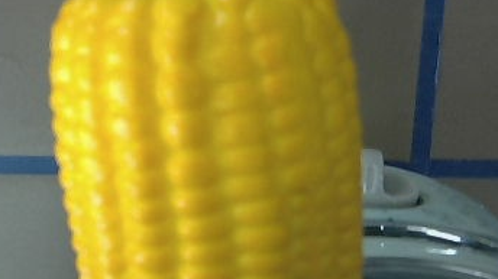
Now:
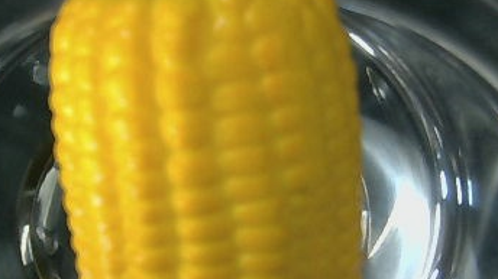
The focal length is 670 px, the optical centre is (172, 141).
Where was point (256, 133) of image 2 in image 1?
moved
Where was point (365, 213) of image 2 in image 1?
out of view
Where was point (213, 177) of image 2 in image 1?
moved
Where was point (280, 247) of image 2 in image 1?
moved
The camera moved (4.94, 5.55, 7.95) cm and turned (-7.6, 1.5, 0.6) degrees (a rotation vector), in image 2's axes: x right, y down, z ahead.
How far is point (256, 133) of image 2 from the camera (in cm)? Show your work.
Match in image 1: it moved, so can't triangulate
Estimated depth: about 9.2 cm
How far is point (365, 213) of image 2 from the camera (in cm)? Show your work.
Match in image 1: out of view, so can't triangulate
Estimated depth: about 25.9 cm
